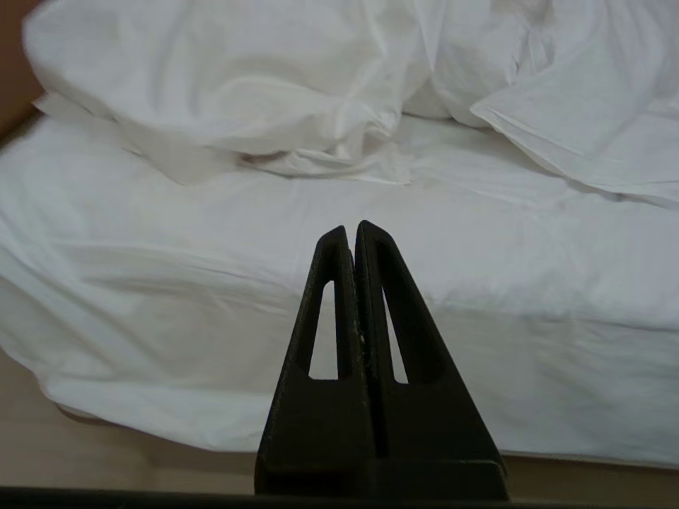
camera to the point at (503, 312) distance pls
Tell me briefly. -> That's 49.9 centimeters.
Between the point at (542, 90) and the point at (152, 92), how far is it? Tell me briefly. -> Around 48.4 centimeters, point to point.
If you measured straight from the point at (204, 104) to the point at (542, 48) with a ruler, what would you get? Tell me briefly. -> 44.7 centimeters
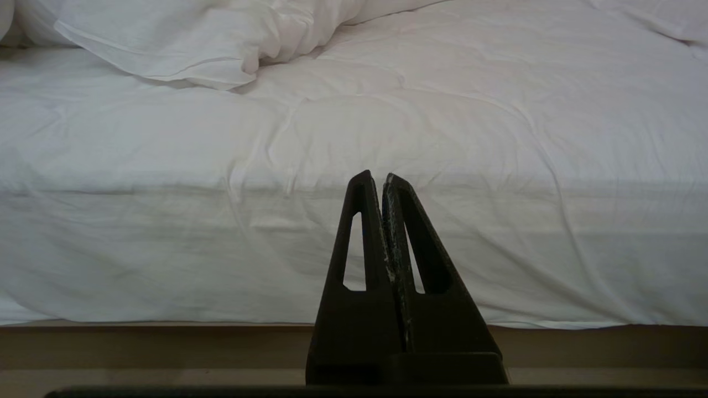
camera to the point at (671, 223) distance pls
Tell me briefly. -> That's 39.7 centimeters.
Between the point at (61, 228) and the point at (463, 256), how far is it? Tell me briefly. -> Around 48.7 centimeters, point to point.
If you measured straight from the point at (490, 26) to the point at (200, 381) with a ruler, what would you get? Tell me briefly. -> 98.7 centimeters
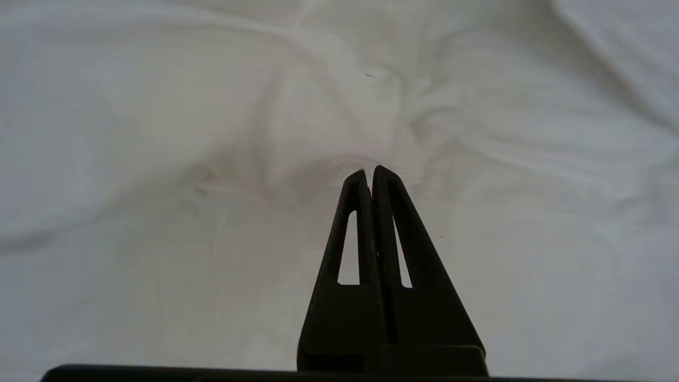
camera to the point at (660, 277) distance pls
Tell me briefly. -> That's 25.3 centimeters.
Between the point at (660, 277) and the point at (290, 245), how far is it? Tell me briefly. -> Around 27.3 centimeters, point to point.
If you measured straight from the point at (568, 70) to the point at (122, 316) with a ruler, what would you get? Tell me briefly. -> 38.2 centimeters
